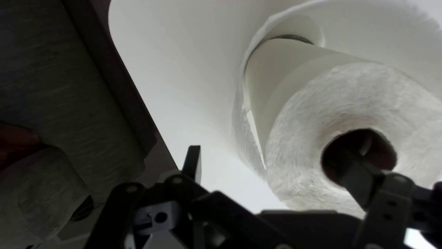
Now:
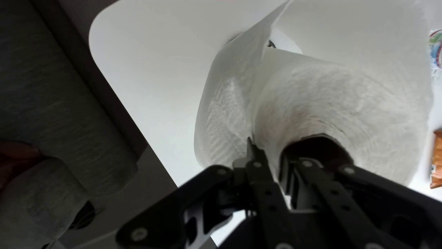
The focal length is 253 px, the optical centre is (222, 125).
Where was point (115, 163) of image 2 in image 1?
[122, 159]
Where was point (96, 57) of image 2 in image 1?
[115, 35]
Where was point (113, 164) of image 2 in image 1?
[119, 161]
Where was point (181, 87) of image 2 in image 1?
[218, 84]
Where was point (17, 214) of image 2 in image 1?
[7, 209]
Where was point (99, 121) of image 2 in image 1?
[108, 112]
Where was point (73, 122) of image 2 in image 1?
[79, 111]
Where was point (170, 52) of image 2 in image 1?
[210, 37]
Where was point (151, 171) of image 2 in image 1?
[157, 168]
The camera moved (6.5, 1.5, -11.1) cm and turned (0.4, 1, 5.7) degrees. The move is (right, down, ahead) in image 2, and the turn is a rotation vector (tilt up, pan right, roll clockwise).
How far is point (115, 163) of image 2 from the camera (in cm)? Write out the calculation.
Match in image 1: (122, 159)
Lens distortion: small
With the camera's turn undone = (122, 159) rotated by (-0.4, -1, -5.7) degrees = (121, 171)
Shift in y = 171 - 163 = 8 px, too small to triangulate
Depth by eye ≈ 101.6 cm
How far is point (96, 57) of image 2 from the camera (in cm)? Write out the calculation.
Match in image 1: (115, 35)
Lens distortion: small
With the camera's turn undone = (115, 35) rotated by (-0.4, -1, -5.7) degrees = (102, 48)
Shift in y = 48 - 57 = -9 px, too small to triangulate
Depth by eye ≈ 50.8 cm
